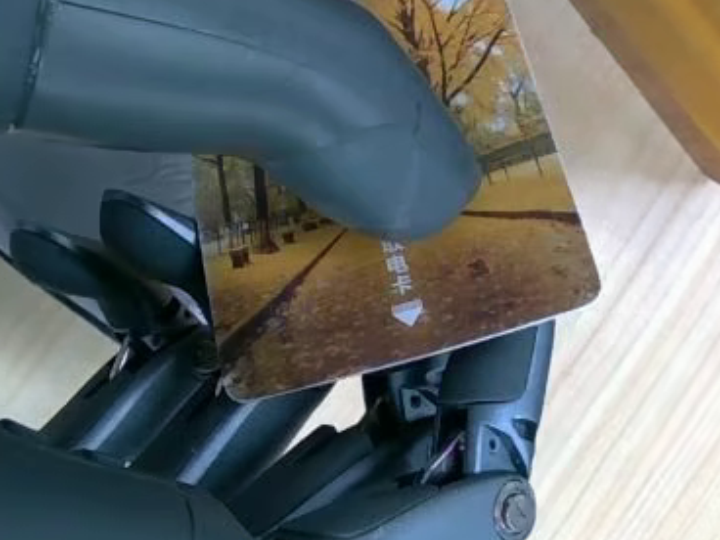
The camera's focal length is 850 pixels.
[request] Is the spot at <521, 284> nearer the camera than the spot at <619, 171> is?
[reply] yep
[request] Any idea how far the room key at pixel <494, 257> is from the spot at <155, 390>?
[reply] roughly 6 cm
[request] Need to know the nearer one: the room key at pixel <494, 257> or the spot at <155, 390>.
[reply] the room key at pixel <494, 257>
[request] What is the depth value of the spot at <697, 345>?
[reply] roughly 28 cm
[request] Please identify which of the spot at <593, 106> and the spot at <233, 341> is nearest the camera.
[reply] the spot at <233, 341>
